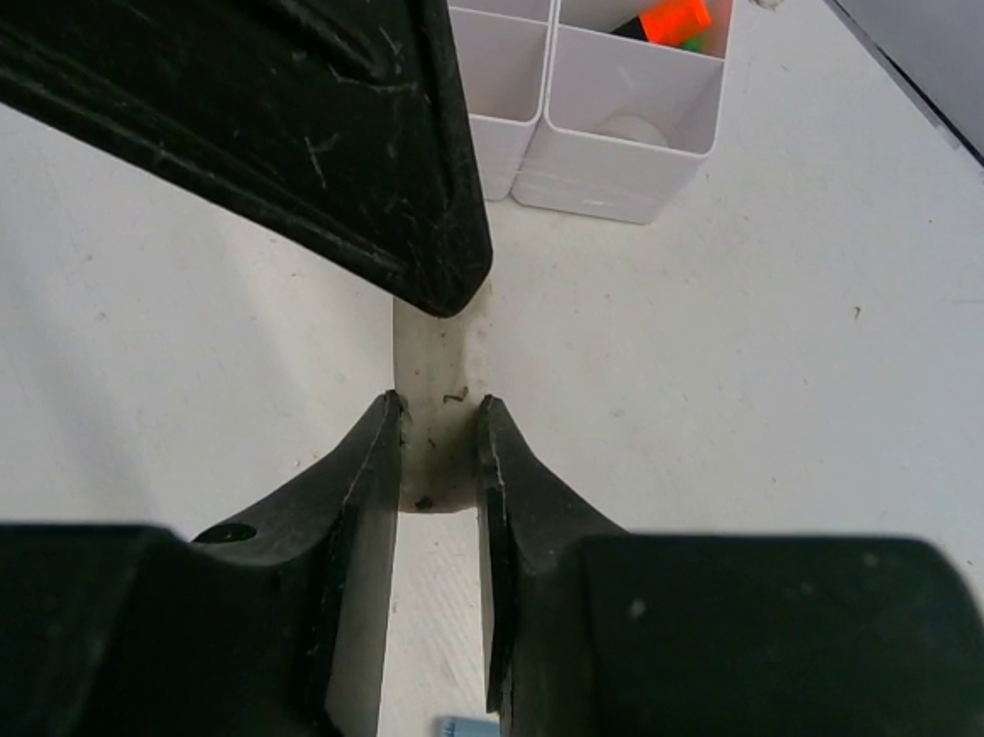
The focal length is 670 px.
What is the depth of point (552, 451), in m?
0.343
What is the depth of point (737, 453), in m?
0.360
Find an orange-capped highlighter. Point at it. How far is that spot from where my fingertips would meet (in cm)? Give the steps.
Where the fingertips would meet: at (441, 414), depth: about 14.9 cm
Orange-capped highlighter: at (678, 17), depth: about 35.1 cm
Forward = object depth - fingertip depth = 35.1 - 14.9 = 20.2 cm
Right of the fingertips: about 11.7 cm
Down from the fingertips: about -18.8 cm
Distance = sqrt(forward^2 + right^2 + down^2) = sqrt(20.2^2 + 11.7^2 + (-18.8)^2) = 30.0 cm
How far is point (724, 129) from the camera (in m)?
0.449
